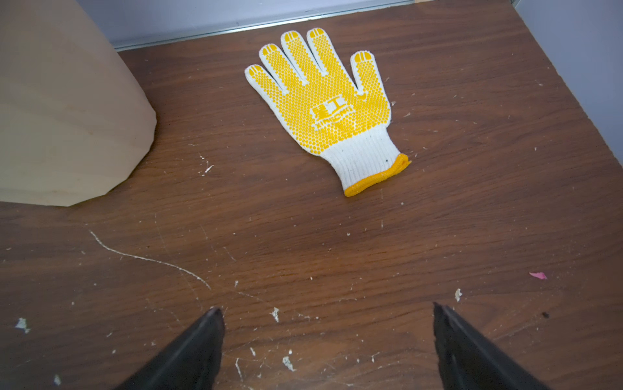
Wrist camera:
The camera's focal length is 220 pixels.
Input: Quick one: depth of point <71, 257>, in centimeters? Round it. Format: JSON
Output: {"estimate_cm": 21}
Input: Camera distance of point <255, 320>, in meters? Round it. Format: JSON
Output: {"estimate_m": 0.19}
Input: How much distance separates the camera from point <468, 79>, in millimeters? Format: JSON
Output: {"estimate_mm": 273}
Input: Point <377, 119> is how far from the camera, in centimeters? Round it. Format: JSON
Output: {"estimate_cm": 24}
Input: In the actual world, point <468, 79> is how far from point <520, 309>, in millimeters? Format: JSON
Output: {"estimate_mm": 244}
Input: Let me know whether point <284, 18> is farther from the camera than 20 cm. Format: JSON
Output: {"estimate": true}
